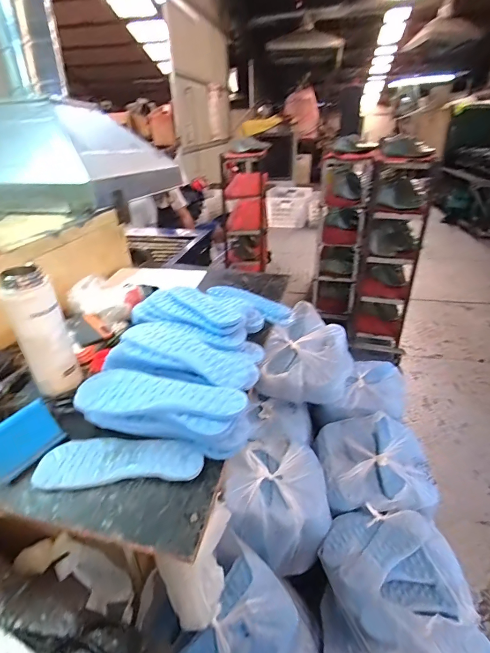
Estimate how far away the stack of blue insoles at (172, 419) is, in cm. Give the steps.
Edges: (77, 389), (249, 432)
True size ≈ 27.8 cm
Size in the image = √((249 − 77)² + (432 − 389)²) = 177 px
Focal length ≈ 350 px
Depth = focal length × true size ÷ size in the image = 350 × 27.8 ÷ 177 = 55.0 cm
